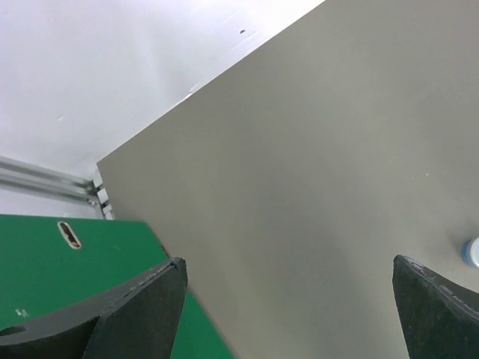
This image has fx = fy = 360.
how far till the fingertips are even with the green folder
=> 0.077 meters
In this wrist-cam shot, is the green folder on the left or the right side of the fingers?
=> left
